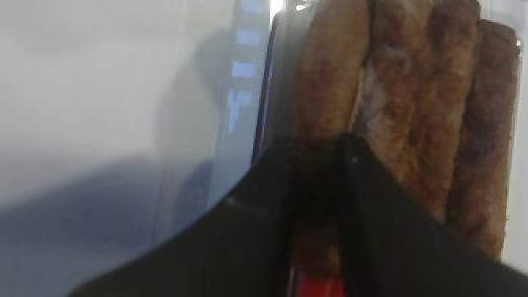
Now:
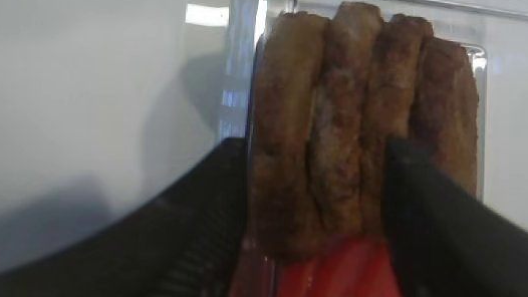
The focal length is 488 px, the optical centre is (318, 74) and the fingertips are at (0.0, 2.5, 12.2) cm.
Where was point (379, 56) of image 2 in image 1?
[433, 37]
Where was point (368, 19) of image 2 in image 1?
out of view
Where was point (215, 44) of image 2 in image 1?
[221, 19]
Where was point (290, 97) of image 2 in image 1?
[339, 84]
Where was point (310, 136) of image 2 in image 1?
[353, 128]
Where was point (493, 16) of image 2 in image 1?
out of view
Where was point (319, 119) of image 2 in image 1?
[367, 108]
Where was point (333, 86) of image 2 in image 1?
[386, 69]
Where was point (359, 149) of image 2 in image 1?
[408, 145]
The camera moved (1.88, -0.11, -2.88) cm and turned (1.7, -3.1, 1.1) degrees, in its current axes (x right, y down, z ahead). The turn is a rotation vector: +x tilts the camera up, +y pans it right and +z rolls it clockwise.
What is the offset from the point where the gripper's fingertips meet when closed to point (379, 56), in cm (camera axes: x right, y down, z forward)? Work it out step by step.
Match in image 1: (433, 37)
Lens distortion: small
Corrected for the turn = (433, 37) rotated by (-1.7, 3.1, -1.1) degrees = (460, 49)
Shift in x = 460 - 379 = 81 px
Pixels from centre = 460 - 318 = 142 px
Depth = (focal length · move right - pixels from centre · move ahead) / shift = (488 · 1.88 - 142 · (-2.88)) / 81 = (917.44 - (-408.96)) / 81 = 1326.4 / 81 = 16.4 cm
Right of the camera = (x - centre x) · depth / focal length = (379 - 318) · 16.4 / 488 = 2.0 cm
Down from the camera = (y - centre y) · depth / focal length = (56 - 74) · 16.4 / 488 = -0.6 cm
Offset = (right, down, depth) - fingertips = (2.0, -0.6, 16.4) - (0.0, 2.5, 12.2) = (2.0, -3.1, 4.2) cm
Between the fingers? no
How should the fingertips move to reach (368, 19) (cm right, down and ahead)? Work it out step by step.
Match in image 1: out of view, so can't triangulate
Depth by eye ≈ 16.7 cm
Right of the camera = (x - centre x) · depth / focal length = (368 - 318) · 16.7 / 488 = 1.7 cm
Down from the camera = (y - centre y) · depth / focal length = (19 - 74) · 16.7 / 488 = -1.9 cm
Offset = (right, down, depth) - fingertips = (1.7, -1.9, 16.7) - (0.0, 2.5, 12.2) = (1.7, -4.4, 4.5) cm
Between the fingers? no
